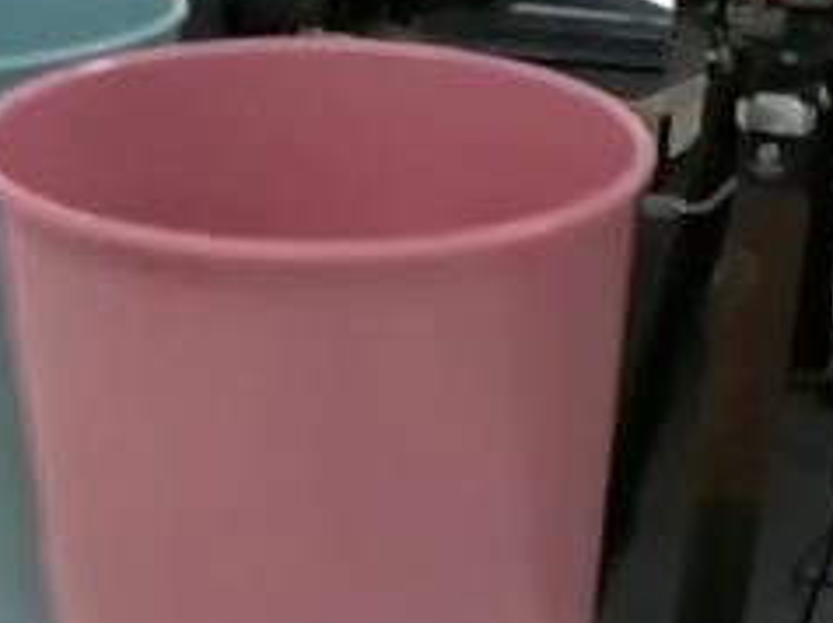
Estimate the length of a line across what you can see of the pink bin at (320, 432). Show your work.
Actual span ≈ 13.7 cm
Edge pixels: (43, 516), (600, 516)
Span in pixels = 600 − 43 = 557 px
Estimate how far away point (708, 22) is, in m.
1.942
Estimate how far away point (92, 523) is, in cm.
31.3
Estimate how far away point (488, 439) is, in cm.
30.6
